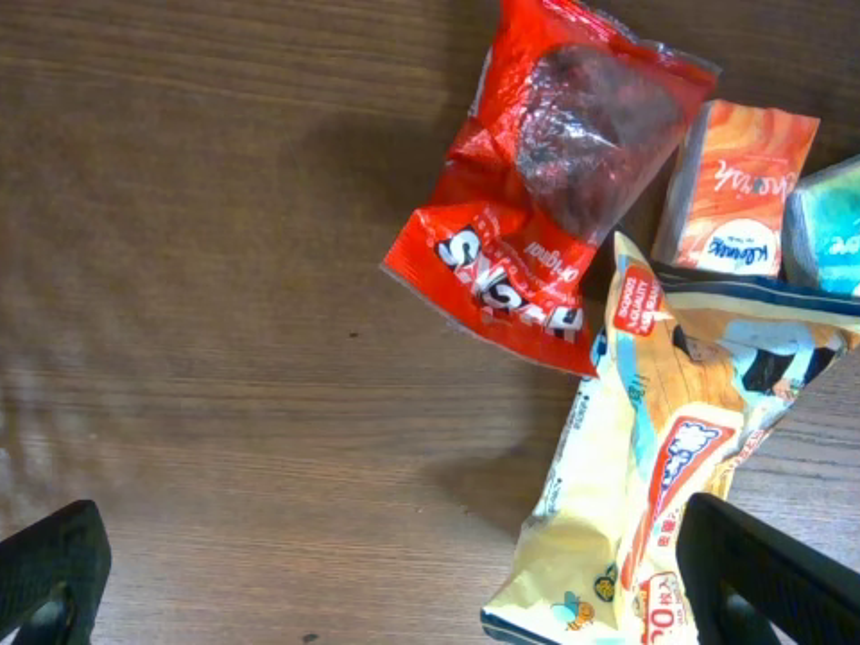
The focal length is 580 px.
Scanning the image from right to left, is the red snack packet at column 588, row 99 passed before the translucent teal packet at column 855, row 239? No.
Which side of the photo is the yellow snack bag at column 715, row 343 not on, right or left? Left.
Which direction, left or right, must x grow across the image so that the orange packet at column 744, row 151 gets a smaller x than the red snack packet at column 588, row 99? Left.
The yellow snack bag at column 715, row 343 would linger in the frame longest under a pan in which direction, left or right? Right.
Scanning the image from left to right, would you reach the translucent teal packet at column 855, row 239 after or before the gripper? After.
